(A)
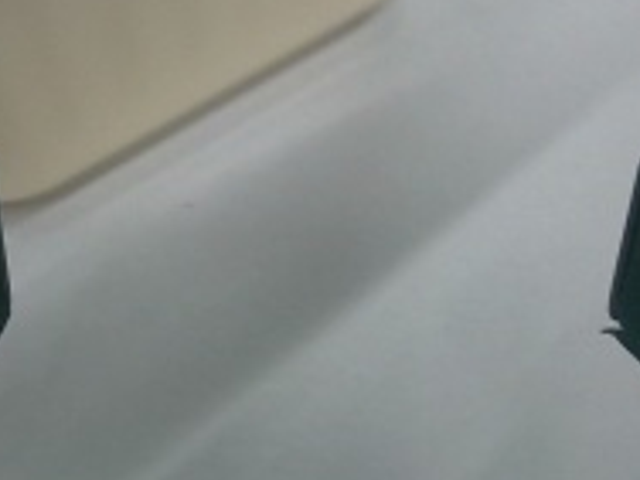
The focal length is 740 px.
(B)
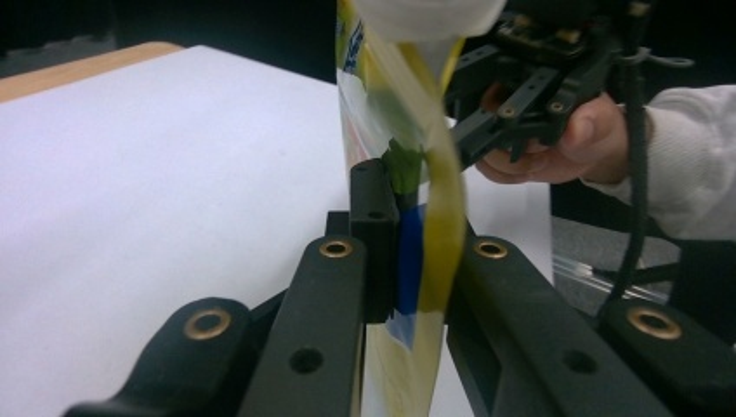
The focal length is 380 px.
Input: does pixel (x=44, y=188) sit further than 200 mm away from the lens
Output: Yes.
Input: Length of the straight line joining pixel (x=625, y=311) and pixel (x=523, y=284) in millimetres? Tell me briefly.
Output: About 16 mm.
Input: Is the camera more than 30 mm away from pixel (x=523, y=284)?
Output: Yes.
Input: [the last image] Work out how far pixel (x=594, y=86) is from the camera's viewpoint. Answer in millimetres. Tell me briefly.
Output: That's 202 mm.
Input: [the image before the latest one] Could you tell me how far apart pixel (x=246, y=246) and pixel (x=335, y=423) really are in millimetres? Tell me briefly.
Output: Just about 39 mm.
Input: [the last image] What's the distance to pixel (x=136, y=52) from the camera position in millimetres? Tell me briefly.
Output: About 543 mm.
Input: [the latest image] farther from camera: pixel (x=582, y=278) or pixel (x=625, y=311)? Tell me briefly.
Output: My answer is pixel (x=582, y=278).
